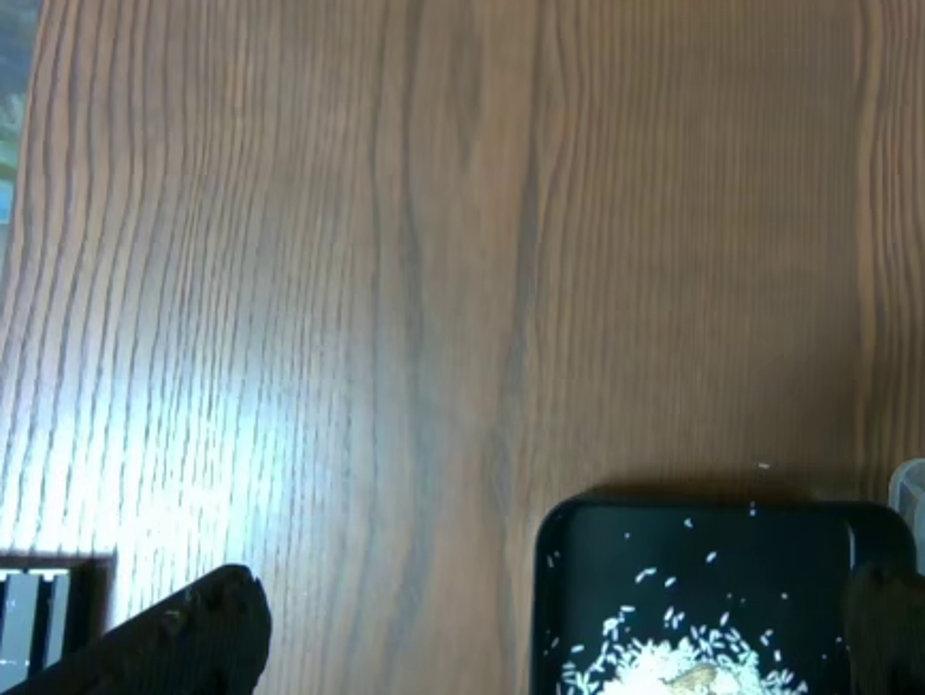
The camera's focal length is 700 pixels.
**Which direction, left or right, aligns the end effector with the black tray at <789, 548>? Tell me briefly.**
Right for the black tray at <789, 548>.

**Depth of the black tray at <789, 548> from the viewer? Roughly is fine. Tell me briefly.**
Close to 15 in.

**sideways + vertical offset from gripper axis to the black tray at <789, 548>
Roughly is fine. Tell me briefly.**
Go 5 in right and 7 in down.

